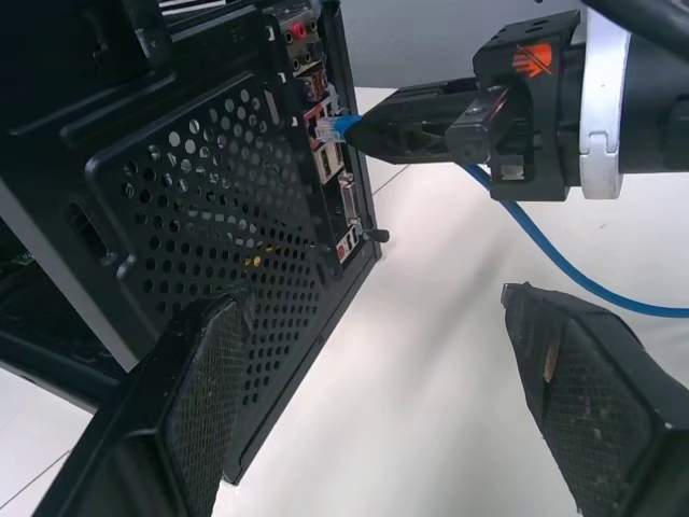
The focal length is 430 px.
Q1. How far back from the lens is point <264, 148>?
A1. 20.6 centimetres

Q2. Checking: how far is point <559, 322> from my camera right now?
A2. 7.7 centimetres

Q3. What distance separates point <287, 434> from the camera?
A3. 23.2 centimetres

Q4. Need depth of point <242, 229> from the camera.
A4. 20.0 centimetres

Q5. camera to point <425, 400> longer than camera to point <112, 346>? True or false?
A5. true

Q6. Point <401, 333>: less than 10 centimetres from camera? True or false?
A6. false

